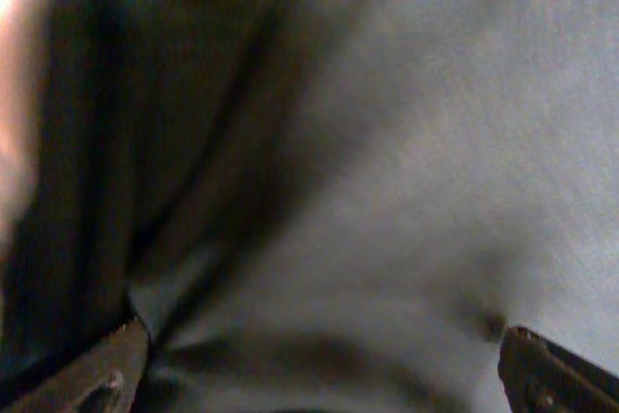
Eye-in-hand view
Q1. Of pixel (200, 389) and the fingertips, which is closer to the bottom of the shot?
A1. pixel (200, 389)

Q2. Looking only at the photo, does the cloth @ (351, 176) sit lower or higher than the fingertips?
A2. higher

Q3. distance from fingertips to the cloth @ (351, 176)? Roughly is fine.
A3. approx 42 mm

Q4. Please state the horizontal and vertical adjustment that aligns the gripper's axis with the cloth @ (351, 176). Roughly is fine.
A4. right by 7 mm, up by 39 mm

